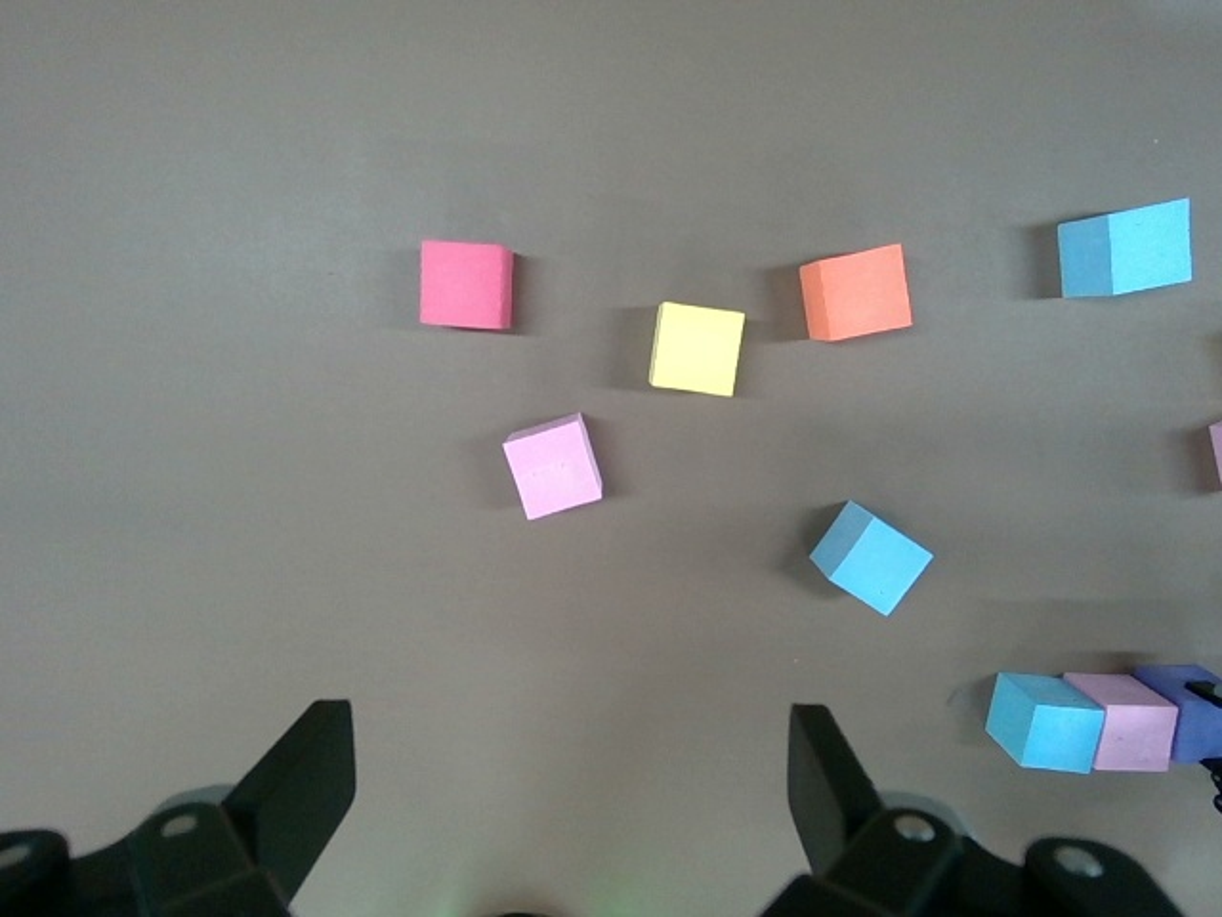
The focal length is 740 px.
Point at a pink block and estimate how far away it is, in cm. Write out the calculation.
Pixel: (464, 276)
Opposite edges: (421, 283), (511, 287)
Size in pixels = √((511 − 421)² + (287 − 283)²) = 90 px
Physical size ≈ 6.5 cm
Depth = focal length × physical size ÷ size in pixels = 740 × 6.5 ÷ 90 = 53.4 cm
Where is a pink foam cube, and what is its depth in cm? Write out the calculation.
Pixel: (1138, 717)
Opposite edges: (1120, 675), (1120, 768)
Size in pixels = 768 − 675 = 93 px
Physical size ≈ 8.0 cm
Depth = focal length × physical size ÷ size in pixels = 740 × 8.0 ÷ 93 = 63.7 cm
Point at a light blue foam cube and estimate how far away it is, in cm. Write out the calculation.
Pixel: (1045, 725)
Opposite edges: (1036, 767), (1054, 677)
Size in pixels = √((1054 − 1036)² + (767 − 677)²) = 92 px
Physical size ≈ 8.1 cm
Depth = focal length × physical size ÷ size in pixels = 740 × 8.1 ÷ 92 = 65.2 cm
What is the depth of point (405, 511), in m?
0.630
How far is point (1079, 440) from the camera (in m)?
0.631
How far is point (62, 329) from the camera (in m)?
0.596
